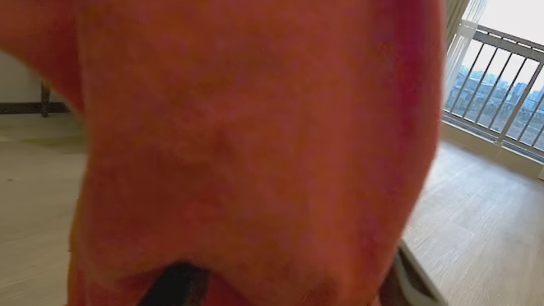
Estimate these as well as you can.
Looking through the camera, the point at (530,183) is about 9 feet away.
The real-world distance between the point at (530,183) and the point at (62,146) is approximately 10 feet.
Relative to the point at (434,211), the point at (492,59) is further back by 5 feet.
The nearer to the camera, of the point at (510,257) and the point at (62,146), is the point at (62,146).
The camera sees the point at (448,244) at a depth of 5 feet.
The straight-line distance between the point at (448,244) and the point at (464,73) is 8 feet.
